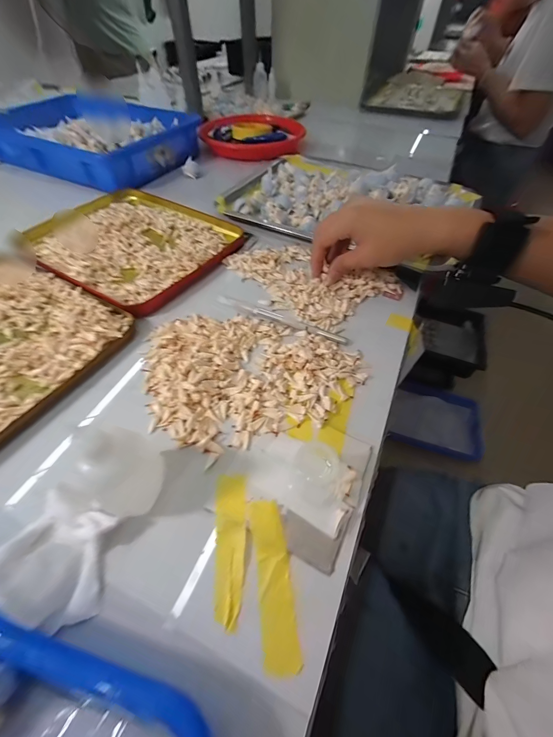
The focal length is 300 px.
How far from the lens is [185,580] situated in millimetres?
196

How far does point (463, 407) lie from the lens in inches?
42.05

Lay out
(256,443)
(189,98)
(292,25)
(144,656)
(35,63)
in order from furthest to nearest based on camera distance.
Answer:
(35,63) > (292,25) > (189,98) > (256,443) > (144,656)

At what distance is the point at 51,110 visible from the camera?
63.3cm

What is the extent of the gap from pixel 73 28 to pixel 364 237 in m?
1.862

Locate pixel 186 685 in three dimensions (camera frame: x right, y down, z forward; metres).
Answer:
(-0.046, 0.161, 0.150)

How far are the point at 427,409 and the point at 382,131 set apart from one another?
884mm

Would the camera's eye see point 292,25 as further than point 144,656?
Yes

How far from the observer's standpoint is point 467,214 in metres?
0.259

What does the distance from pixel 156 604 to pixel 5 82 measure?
6.961ft

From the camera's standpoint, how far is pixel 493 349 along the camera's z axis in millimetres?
950

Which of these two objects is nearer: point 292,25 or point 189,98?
point 189,98

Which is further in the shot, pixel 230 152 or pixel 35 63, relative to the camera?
pixel 35 63

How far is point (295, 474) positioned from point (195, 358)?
13.1 cm

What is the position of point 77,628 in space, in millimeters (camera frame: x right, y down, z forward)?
(-109, 142, 162)

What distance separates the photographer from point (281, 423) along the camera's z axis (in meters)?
0.235

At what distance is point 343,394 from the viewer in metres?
0.253

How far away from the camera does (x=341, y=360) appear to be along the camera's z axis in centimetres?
27.9

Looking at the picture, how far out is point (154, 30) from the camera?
1.286 m

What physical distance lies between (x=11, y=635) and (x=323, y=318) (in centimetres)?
30.3

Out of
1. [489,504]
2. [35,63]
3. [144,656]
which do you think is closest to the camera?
[144,656]

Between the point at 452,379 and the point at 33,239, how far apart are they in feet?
3.883

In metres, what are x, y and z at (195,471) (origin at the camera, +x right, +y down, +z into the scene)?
(-0.064, 0.082, 0.235)
